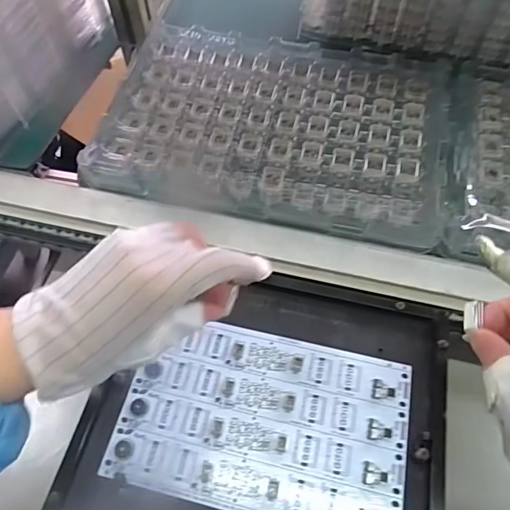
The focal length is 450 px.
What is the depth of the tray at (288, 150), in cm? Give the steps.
Edges: (78, 155), (443, 223)
Real span: about 37.5 cm
Span in the image = sqrt((443 - 78)^2 + (223 - 155)^2) = 371 px
Depth = focal length * real span / span in the image = 450 * 37.5 / 371 = 45.5 cm
